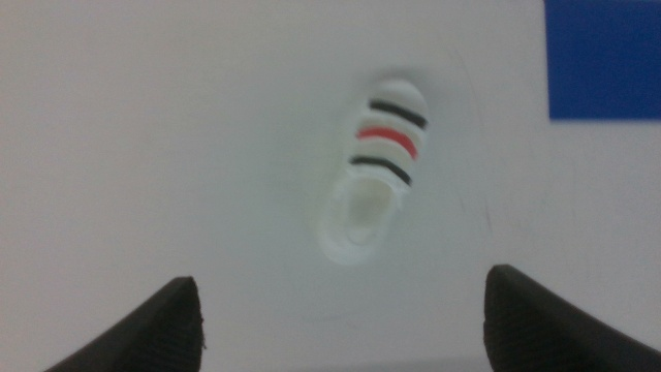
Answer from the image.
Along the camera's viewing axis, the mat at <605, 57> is 13.4 inches out.
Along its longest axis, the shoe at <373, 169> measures 5.3 inches.
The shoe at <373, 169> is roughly 1.9 inches across.
